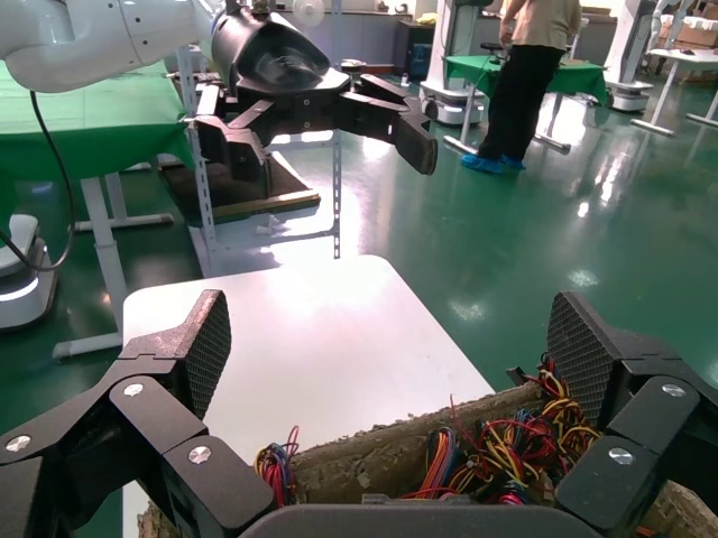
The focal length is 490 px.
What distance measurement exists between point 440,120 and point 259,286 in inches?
145.61

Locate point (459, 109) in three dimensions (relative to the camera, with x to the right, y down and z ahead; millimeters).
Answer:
(865, -1380, 4237)

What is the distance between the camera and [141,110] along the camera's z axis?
1378mm

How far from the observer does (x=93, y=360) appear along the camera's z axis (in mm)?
1610

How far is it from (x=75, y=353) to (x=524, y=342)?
1.581m

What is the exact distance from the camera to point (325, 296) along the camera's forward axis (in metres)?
1.006

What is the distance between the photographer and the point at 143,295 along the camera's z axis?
3.172ft

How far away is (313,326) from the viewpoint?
3.028 ft

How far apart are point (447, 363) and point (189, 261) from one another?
161.5 cm

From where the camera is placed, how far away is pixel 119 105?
1.413m

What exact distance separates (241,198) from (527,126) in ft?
7.332

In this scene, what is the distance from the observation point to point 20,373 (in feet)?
5.079

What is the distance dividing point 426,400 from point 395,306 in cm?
24.4

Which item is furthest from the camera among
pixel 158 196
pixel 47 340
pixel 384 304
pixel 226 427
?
pixel 158 196

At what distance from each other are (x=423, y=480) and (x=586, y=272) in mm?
2089

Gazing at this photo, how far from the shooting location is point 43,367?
5.170ft

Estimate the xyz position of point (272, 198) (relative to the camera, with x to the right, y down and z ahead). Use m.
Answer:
(-0.333, -0.267, 1.872)

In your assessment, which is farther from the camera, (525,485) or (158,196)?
(158,196)

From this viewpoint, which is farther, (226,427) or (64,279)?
(64,279)

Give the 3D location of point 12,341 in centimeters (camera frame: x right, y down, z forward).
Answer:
(-120.0, 25.1, 167.1)

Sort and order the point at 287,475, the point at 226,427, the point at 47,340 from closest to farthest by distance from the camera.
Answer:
the point at 287,475
the point at 226,427
the point at 47,340

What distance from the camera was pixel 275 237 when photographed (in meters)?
1.761
